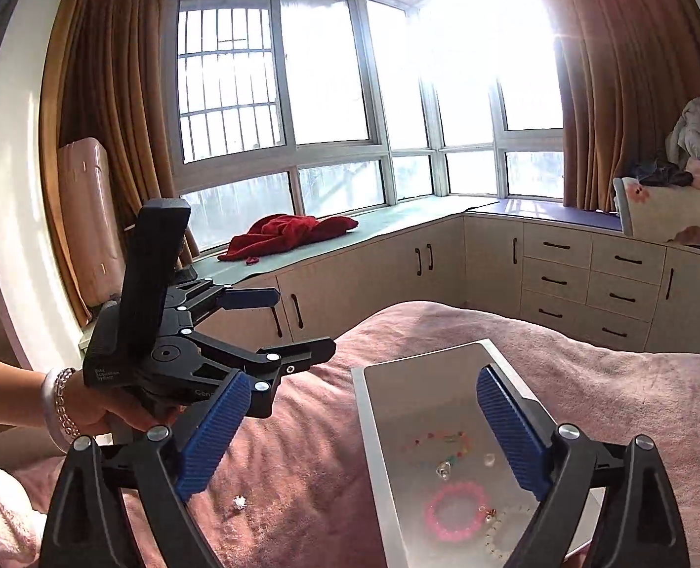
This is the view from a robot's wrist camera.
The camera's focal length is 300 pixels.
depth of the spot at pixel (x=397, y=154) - 1.96 metres
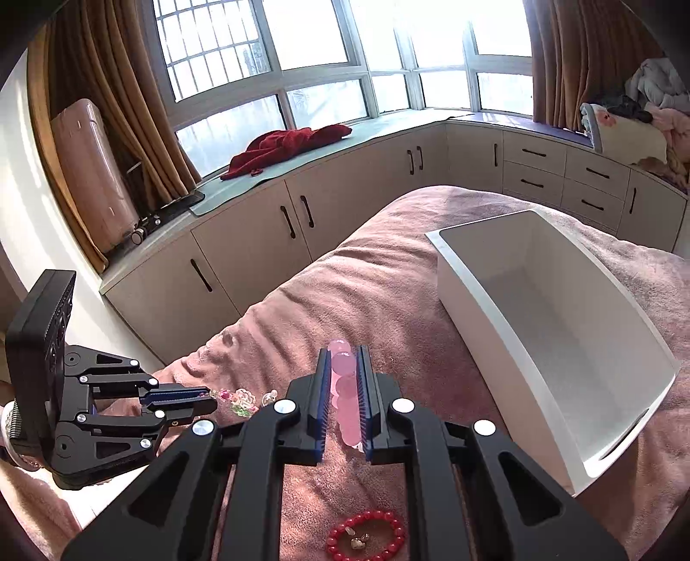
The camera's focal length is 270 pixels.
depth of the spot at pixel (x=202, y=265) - 0.75 metres
